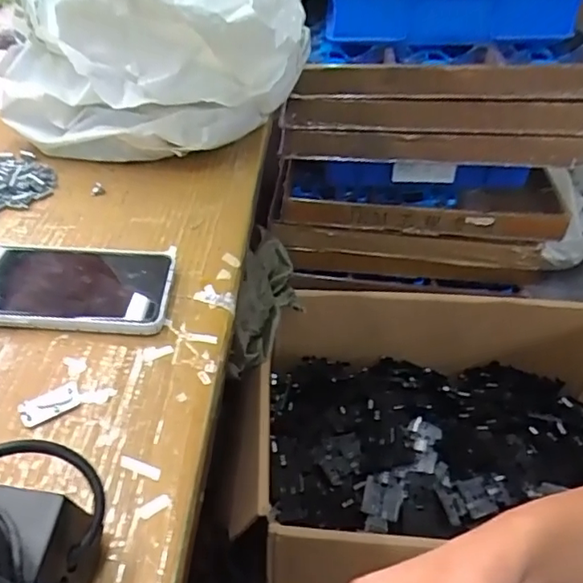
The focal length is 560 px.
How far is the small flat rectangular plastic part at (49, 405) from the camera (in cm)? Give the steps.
Endpoints: (20, 419), (79, 393)
Physical span ≈ 3.9 cm
Span in pixels = √((79 - 20)² + (419 - 393)²) = 64 px
Depth = focal length × physical span / span in pixels = 560 × 3.9 / 64 = 34.1 cm
